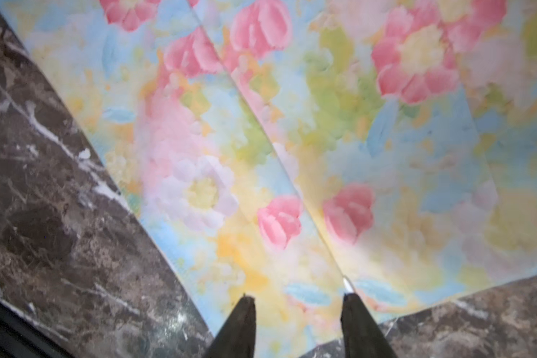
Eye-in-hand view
Please state the horizontal and vertical adjustment that aligns the gripper's axis with the cloth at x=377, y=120.
Answer:
Right: 43 mm; up: 51 mm
how far ahead along the gripper direction is the cloth
Answer:
66 mm
